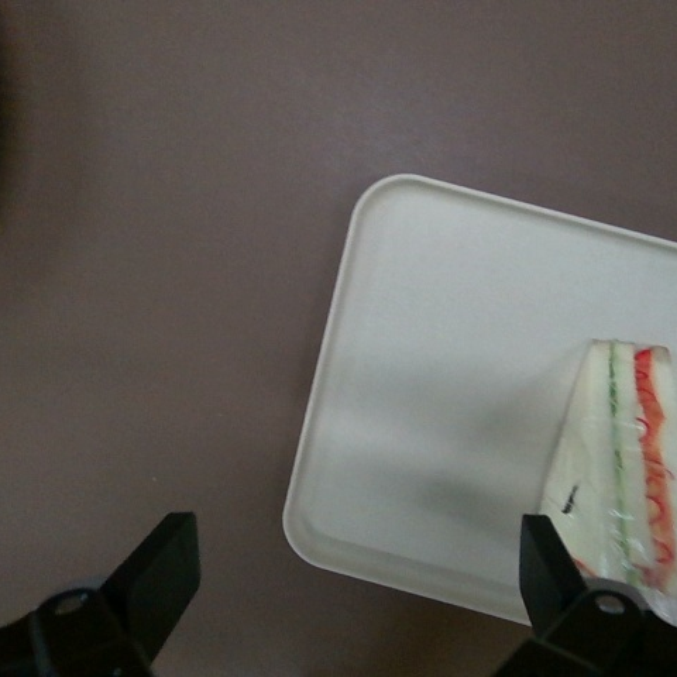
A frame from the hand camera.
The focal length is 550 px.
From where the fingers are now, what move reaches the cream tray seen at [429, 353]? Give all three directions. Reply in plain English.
2.9 centimeters to the right, 1.5 centimeters up and 19.6 centimeters forward, gripper frame.
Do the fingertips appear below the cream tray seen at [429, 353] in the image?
Yes.
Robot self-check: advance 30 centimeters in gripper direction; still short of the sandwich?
No.
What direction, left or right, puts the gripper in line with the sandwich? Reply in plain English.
Right.
